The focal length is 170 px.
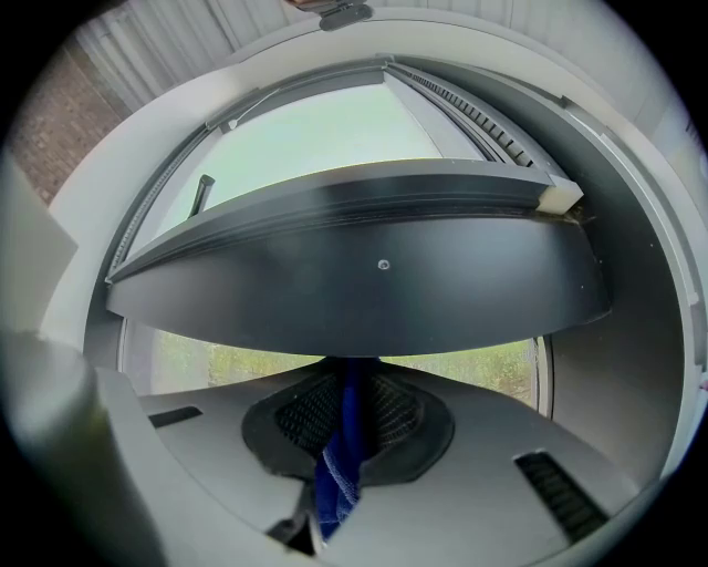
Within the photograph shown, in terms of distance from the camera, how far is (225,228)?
0.091 m

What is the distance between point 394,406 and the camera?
73 mm

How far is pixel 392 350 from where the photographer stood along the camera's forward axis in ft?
0.245

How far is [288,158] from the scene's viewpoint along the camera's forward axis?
0.795 ft

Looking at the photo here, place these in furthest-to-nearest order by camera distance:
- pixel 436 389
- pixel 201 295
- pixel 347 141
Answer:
pixel 347 141 > pixel 201 295 > pixel 436 389

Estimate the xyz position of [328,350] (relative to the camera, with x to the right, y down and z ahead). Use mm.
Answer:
(-14, 35, 81)

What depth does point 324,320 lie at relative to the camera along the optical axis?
7.9 centimetres

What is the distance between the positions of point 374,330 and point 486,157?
0.170 meters

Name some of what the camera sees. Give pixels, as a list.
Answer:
- blue cloth (341, 450)

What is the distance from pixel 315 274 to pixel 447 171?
81mm

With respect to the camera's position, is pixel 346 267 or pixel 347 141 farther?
pixel 347 141

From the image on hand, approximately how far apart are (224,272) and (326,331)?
0.245 feet

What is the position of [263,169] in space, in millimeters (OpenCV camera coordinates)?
(-165, -200, 244)

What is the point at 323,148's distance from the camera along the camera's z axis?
0.236 metres

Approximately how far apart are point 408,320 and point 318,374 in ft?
0.183

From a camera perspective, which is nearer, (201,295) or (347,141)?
(201,295)

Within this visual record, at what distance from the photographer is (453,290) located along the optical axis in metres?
0.076

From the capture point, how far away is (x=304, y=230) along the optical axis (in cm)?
10.0
